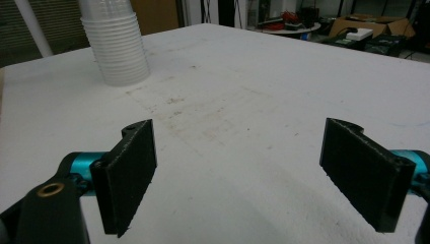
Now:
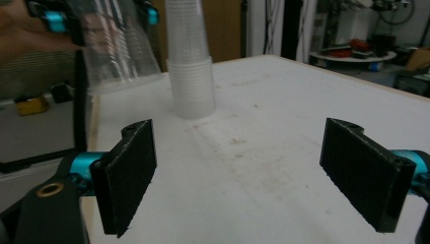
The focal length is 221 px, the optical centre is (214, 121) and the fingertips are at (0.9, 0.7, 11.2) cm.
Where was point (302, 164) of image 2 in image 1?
[243, 110]
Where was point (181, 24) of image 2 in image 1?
out of view
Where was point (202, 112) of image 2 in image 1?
[134, 77]
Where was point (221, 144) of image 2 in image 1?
[158, 105]
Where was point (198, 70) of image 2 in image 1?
[121, 27]
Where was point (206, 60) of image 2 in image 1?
[130, 15]
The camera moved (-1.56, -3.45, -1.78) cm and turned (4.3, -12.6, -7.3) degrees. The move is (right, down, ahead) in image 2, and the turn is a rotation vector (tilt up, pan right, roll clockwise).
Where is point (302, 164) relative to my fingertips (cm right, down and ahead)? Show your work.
Match in image 1: (243, 110)
Lens distortion: small
Corrected for the turn = (243, 110) rotated by (-4.3, 12.6, 7.3) degrees = (295, 134)
Shift in y = 134 - 164 = -30 px
Pixels from centre = 134 - 121 = 13 px
Depth = (focal length × move down - pixels from centre × move ahead) / shift = (221 × (-3.45) - 13 × (-1.78)) / (-30) = (-762.45 - (-23.14)) / (-30) = -739.31 / (-30) = 24.6 cm
Right of the camera = (x - centre x) × depth / focal length = (302 - 214) × 24.6 / 221 = 9.8 cm
Down from the camera = (y - centre y) × depth / focal length = (164 - 121) × 24.6 / 221 = 4.8 cm
Offset = (right, down, depth) - fingertips = (9.8, 4.8, 24.6) - (0.9, 0.7, 11.2) = (8.9, 4.1, 13.4) cm
Between the fingers? no
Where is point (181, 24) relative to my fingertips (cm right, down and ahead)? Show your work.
Match in image 1: out of view, so can't triangulate
Estimated depth ≈ 29.9 cm
Right of the camera = (x - centre x) × depth / focal length = (181 - 214) × 29.9 / 221 = -4.5 cm
Down from the camera = (y - centre y) × depth / focal length = (24 - 121) × 29.9 / 221 = -13.1 cm
Offset = (right, down, depth) - fingertips = (-4.5, -13.1, 29.9) - (0.9, 0.7, 11.2) = (-5.4, -13.8, 18.7) cm
Between the fingers? no
